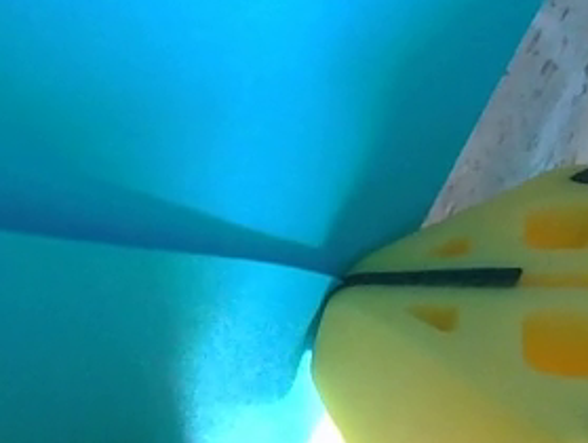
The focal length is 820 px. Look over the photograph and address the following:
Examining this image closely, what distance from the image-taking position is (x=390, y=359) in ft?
0.307

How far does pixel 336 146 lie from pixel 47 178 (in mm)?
38

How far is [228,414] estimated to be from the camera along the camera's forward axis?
10.0 centimetres

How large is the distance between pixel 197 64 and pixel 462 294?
1.70 inches

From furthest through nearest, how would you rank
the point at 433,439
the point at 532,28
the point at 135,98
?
the point at 532,28 > the point at 433,439 > the point at 135,98

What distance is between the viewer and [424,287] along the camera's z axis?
100 millimetres

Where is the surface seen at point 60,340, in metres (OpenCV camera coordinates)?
(-0.022, 0.011, 0.074)

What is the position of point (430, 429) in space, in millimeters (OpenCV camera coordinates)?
(14, 22, 90)

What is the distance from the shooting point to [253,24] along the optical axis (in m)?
0.076

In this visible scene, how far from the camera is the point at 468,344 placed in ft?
0.292

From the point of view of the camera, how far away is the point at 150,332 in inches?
3.26

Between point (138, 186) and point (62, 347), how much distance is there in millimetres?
17

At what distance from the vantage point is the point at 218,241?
0.279 ft

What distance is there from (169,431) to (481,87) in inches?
2.39

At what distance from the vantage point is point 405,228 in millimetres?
115

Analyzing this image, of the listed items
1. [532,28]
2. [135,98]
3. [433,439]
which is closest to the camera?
[135,98]

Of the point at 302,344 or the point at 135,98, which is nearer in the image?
the point at 135,98

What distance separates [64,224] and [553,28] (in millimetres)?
82

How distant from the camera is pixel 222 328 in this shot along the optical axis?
0.092 m

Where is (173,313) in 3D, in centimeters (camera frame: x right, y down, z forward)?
(-1.3, 1.0, 8.5)

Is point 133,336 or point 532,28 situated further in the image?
point 532,28
